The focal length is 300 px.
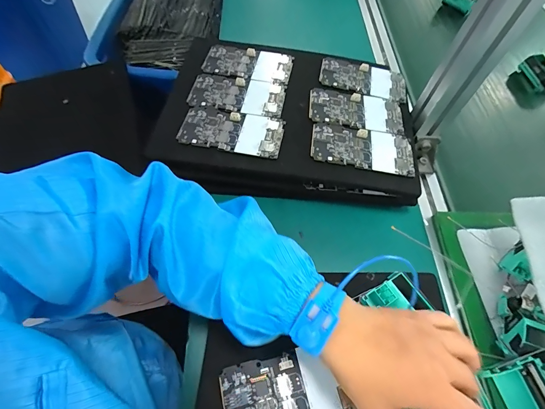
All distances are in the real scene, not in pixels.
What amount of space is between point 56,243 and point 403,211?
15.18 inches

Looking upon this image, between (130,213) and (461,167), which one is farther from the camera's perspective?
(461,167)

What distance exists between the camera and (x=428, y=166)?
450 mm

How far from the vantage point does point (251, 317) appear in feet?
0.765

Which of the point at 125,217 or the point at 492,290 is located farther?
the point at 492,290

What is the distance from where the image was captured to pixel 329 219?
417 mm

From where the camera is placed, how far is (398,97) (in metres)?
0.452

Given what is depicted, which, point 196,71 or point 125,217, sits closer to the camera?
point 125,217

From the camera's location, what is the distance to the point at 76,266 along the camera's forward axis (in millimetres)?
226

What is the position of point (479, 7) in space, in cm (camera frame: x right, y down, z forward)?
(21.1, -20.1, 30.8)

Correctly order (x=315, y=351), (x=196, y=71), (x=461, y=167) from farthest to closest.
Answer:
(x=461, y=167) → (x=196, y=71) → (x=315, y=351)

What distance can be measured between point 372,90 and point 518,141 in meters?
0.342

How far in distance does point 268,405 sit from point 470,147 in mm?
597

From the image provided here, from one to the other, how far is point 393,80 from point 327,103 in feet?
0.437

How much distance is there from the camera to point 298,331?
0.726ft

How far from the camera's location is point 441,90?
1.228 ft

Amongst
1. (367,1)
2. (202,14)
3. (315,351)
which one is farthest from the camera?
(202,14)

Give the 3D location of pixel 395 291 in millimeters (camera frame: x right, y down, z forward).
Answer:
(123, 87, 303)

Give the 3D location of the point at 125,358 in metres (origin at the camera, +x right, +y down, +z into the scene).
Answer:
(-0.148, 0.155, 0.305)

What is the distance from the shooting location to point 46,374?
6.87 inches

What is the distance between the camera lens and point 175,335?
0.465 metres

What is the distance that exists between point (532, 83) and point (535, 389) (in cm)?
54.4

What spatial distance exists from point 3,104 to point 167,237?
0.633 m
